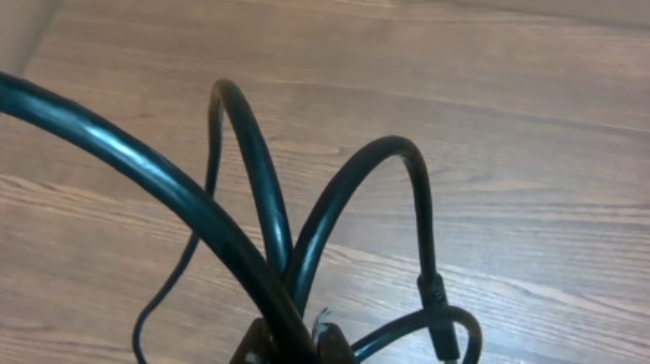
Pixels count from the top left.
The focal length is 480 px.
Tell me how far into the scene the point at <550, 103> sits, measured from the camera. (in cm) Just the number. 61.4
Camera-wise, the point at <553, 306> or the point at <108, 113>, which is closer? point at <553, 306>
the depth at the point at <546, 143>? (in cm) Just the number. 59.4
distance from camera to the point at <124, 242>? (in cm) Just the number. 56.6
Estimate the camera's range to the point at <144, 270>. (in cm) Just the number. 55.2
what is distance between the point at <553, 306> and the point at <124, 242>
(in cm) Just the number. 49.3
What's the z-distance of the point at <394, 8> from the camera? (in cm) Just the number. 68.1
